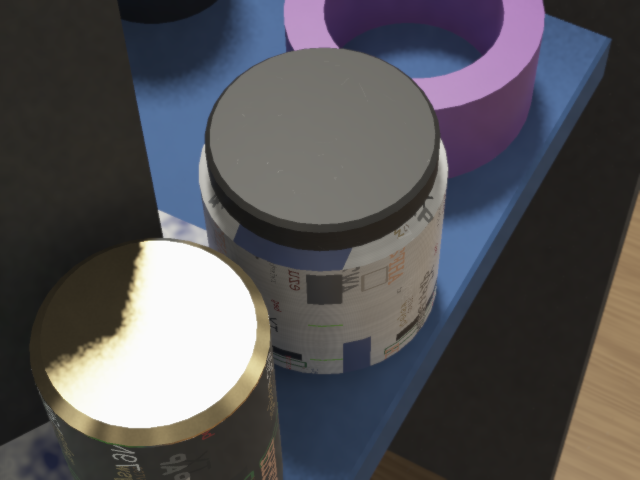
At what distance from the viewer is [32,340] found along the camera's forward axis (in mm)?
421

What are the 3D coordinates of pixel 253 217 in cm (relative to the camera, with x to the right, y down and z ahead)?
(-2.2, -0.8, 46.0)

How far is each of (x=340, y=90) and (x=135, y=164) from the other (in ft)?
0.287

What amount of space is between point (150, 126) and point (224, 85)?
0.129 feet

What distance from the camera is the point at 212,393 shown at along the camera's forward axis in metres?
0.406

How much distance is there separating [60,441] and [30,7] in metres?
0.144

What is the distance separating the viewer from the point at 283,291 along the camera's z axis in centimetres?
48.2

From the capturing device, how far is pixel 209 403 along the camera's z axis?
40.4 centimetres

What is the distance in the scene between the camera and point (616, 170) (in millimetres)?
894

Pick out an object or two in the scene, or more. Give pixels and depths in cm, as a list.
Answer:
- jar (328, 202): 45.9 cm

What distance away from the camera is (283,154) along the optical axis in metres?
0.470

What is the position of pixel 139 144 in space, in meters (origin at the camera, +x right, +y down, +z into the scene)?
(-0.057, -0.030, 0.430)

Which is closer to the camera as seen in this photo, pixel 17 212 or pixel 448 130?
pixel 17 212

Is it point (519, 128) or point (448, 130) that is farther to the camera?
point (519, 128)

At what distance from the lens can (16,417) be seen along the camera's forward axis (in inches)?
20.07

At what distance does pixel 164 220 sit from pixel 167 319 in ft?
0.526

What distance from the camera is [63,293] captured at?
16.79 inches

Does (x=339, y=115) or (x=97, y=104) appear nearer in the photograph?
(x=97, y=104)
